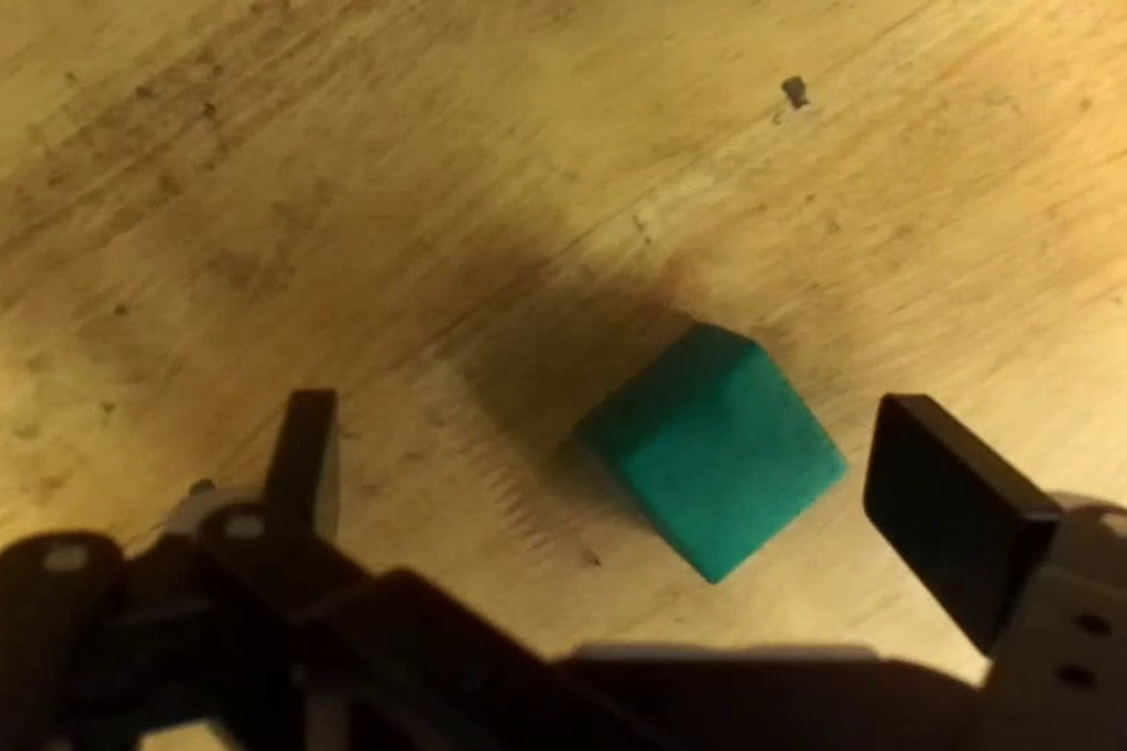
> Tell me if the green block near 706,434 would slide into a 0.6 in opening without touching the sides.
no
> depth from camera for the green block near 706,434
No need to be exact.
The camera is 7 in from the green block near 706,434.
